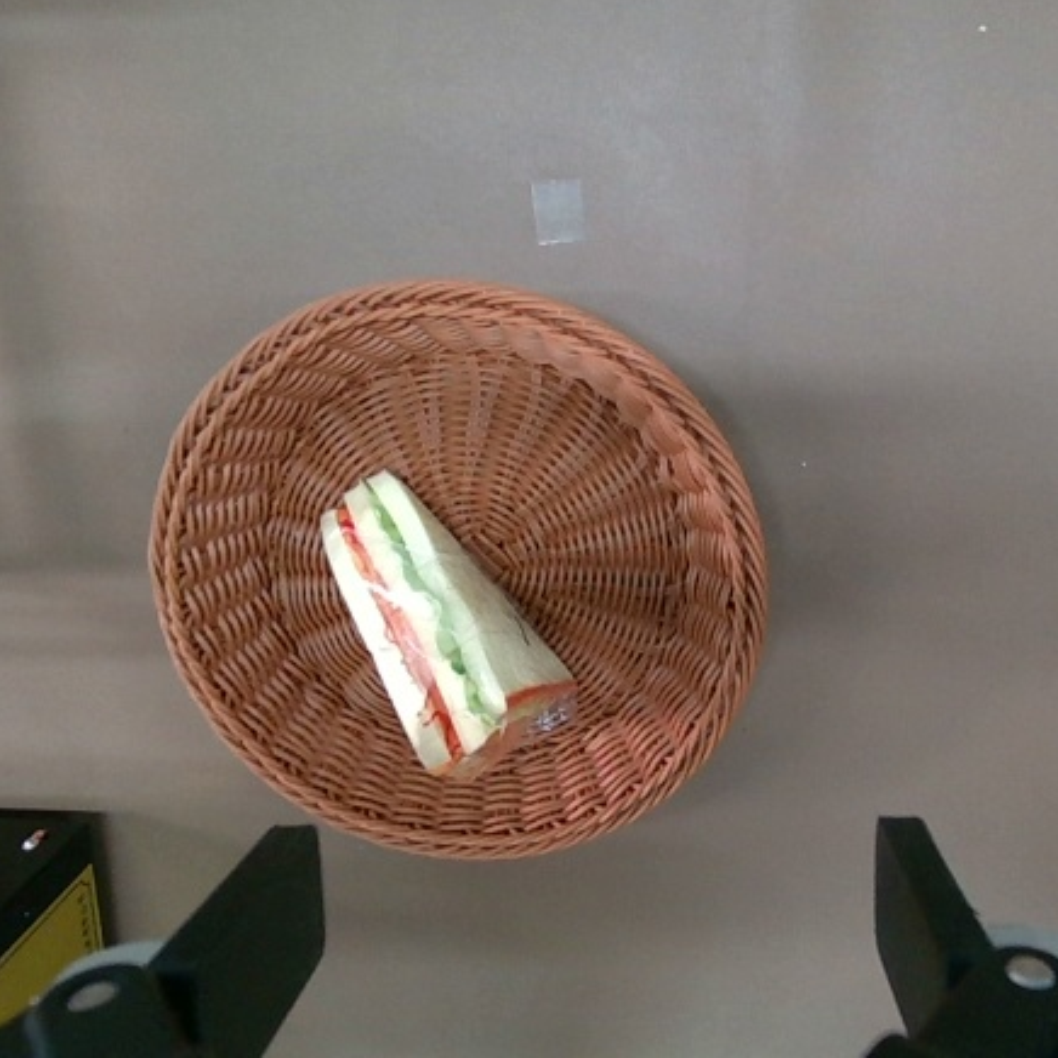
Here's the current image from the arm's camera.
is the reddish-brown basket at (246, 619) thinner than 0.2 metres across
no
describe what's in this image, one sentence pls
A wrapped sandwich lies in a round brown woven basket on a grey surface, with two dark gripper fingers at the bottom and part of a black and yellow object at the lower left.
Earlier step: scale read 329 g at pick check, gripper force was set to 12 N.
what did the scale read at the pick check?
329 g
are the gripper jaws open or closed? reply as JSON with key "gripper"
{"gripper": "open"}
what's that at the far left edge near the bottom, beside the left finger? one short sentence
It's a black, box-like object with a yellow panel on it.
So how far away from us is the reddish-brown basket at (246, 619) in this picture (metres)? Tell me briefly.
Roughly 0.487 metres from the viewpoint.
